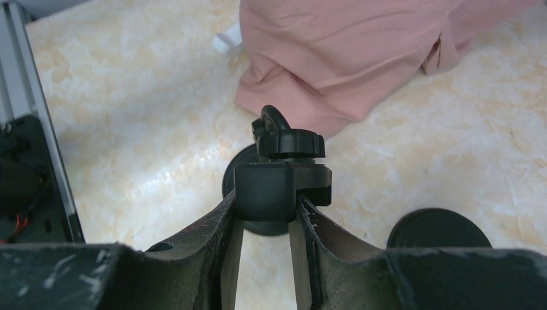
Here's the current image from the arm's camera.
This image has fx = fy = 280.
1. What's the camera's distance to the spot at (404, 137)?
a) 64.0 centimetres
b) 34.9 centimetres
b
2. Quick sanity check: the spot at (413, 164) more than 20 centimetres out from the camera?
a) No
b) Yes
b
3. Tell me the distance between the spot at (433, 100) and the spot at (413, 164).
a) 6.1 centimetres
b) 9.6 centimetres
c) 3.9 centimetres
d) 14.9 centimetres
b
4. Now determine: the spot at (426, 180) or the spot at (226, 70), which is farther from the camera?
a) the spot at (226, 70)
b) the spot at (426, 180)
a
